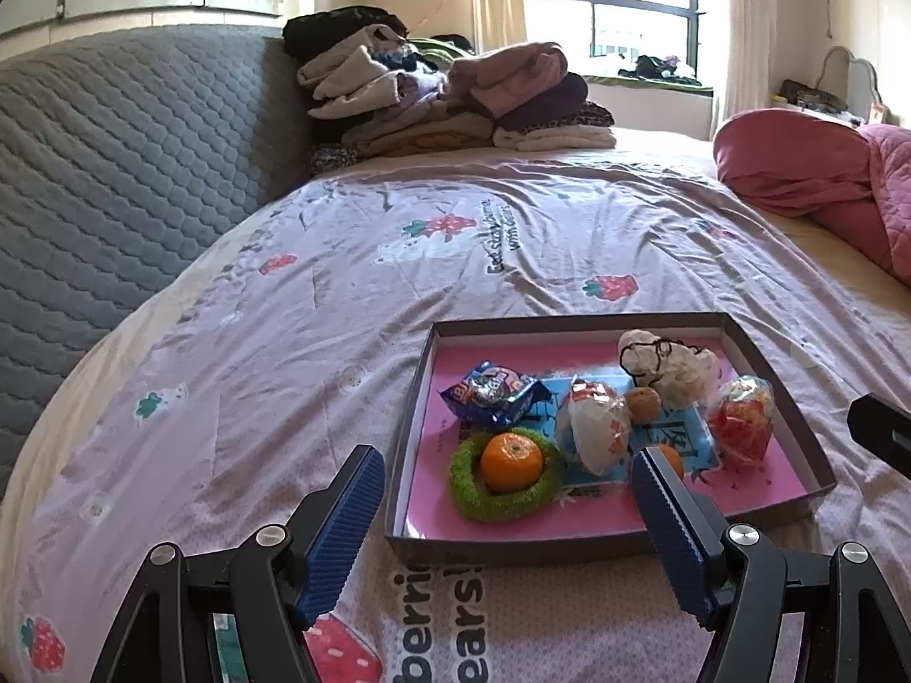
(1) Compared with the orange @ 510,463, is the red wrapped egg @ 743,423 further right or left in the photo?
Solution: Right.
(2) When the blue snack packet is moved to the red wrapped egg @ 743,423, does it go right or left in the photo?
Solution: Right.
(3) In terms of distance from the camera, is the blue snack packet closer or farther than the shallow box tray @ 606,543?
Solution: Farther.
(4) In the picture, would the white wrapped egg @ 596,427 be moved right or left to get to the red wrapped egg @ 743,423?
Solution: Right.
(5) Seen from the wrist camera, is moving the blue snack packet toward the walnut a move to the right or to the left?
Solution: Right.
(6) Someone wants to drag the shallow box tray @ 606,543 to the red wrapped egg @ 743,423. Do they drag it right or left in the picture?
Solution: Right.
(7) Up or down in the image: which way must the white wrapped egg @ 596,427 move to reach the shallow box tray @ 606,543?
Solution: Down.
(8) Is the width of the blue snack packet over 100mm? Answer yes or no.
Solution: No.
